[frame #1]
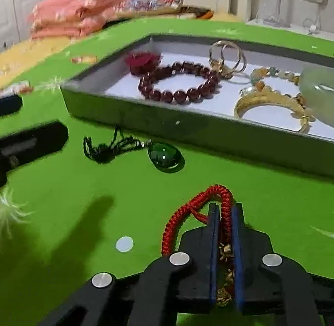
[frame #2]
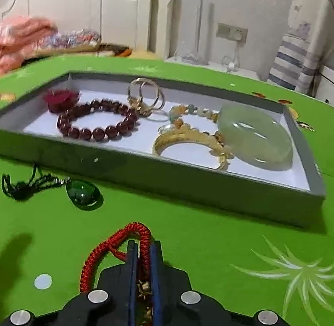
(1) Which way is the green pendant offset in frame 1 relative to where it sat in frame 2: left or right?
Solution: Right.
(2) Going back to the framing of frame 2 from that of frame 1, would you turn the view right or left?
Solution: Right.
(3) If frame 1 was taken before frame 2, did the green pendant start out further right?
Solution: Yes.
